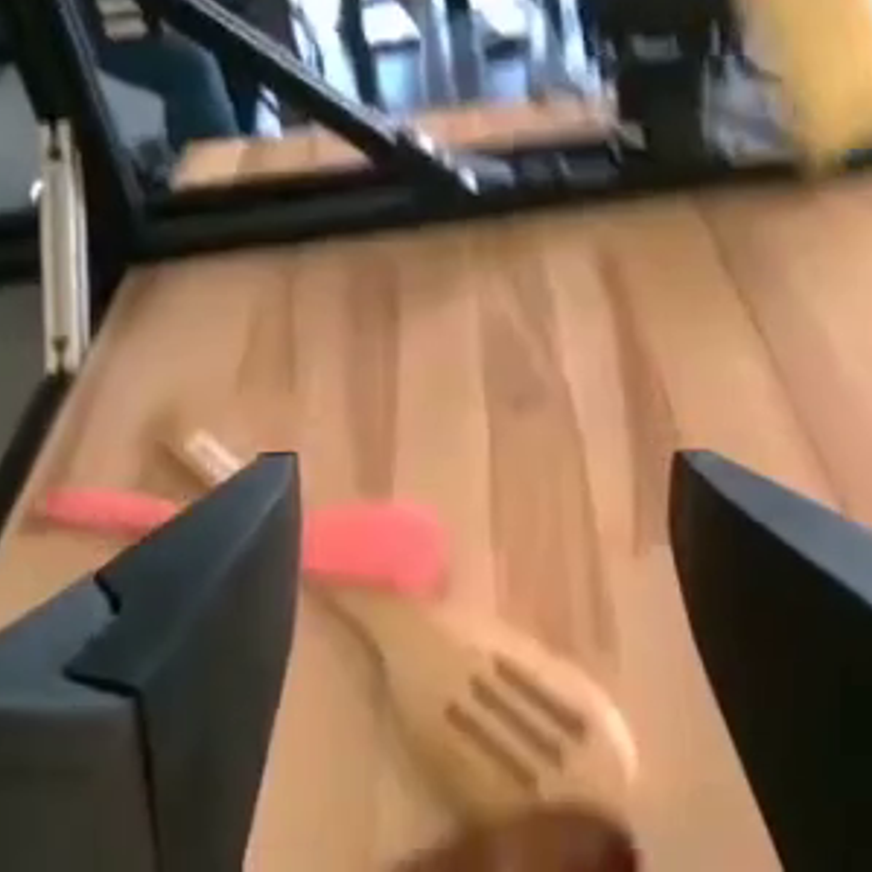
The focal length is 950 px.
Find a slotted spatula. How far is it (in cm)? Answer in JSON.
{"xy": [514, 724], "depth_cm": 32.0}
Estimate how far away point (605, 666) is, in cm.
34.0
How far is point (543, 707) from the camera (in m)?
0.326
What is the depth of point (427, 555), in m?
0.378
